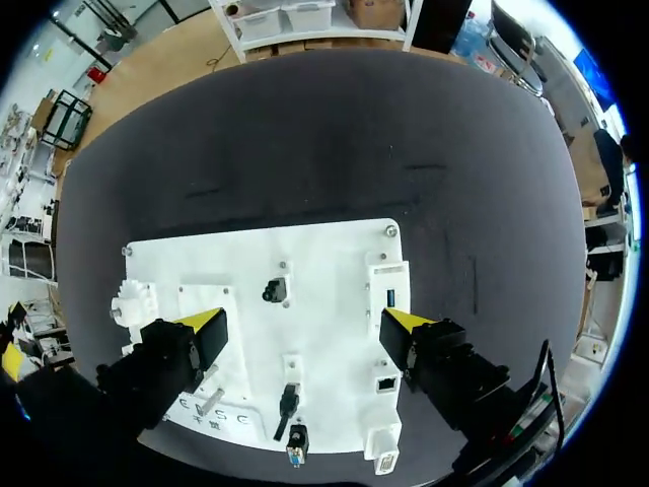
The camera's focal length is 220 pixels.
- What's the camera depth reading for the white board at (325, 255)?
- Close to 165 millimeters.
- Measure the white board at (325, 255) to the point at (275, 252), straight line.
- About 39 millimeters.
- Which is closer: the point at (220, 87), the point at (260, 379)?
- Pretty sure it's the point at (260, 379).
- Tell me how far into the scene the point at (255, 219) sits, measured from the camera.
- Roughly 181 millimeters.
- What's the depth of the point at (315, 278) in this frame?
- Roughly 164 millimeters from the viewpoint.
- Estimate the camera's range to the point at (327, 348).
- Roughly 159 millimeters from the viewpoint.
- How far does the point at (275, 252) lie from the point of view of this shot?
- Depth: 169 millimeters.
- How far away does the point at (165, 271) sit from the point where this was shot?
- Approximately 177 millimeters.
